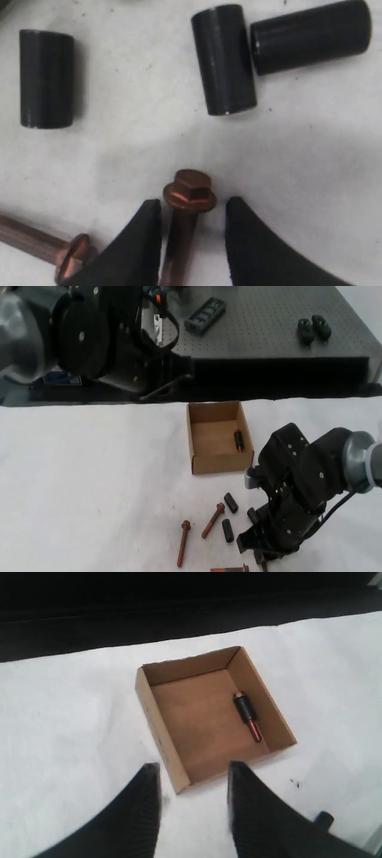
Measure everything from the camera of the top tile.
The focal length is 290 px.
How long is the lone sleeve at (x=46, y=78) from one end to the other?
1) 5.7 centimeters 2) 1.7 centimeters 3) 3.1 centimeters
3) 3.1 centimeters

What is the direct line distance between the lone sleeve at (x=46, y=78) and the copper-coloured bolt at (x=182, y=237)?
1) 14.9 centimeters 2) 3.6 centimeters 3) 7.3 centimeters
3) 7.3 centimeters

